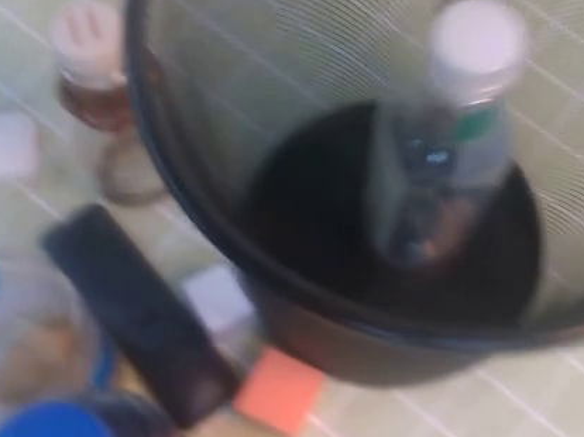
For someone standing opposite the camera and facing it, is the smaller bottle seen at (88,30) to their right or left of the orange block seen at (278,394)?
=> right
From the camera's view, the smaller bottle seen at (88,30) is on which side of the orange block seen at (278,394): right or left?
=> left
